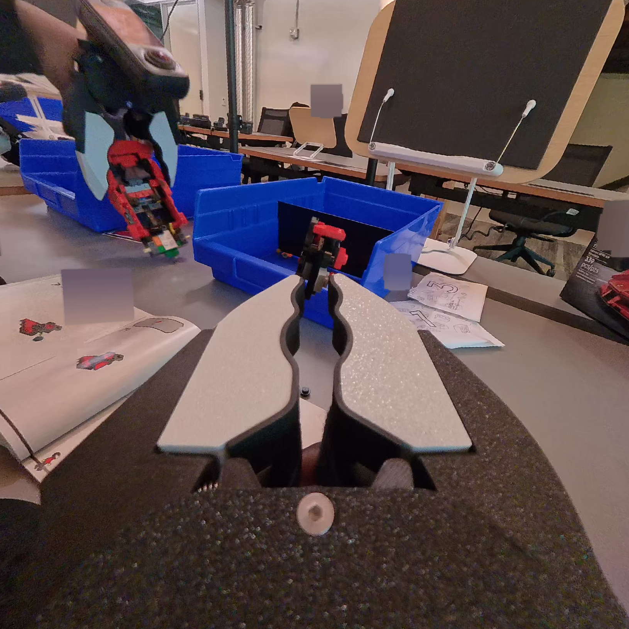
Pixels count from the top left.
In this photo, of the point at <76, 109> and the point at <324, 411>, the one closer to the camera is the point at <324, 411>.
Taking depth into account, the point at <539, 160> and the point at <324, 411> are forty-five centimetres apart.
The camera sees the point at <417, 411> at a depth of seven centimetres.
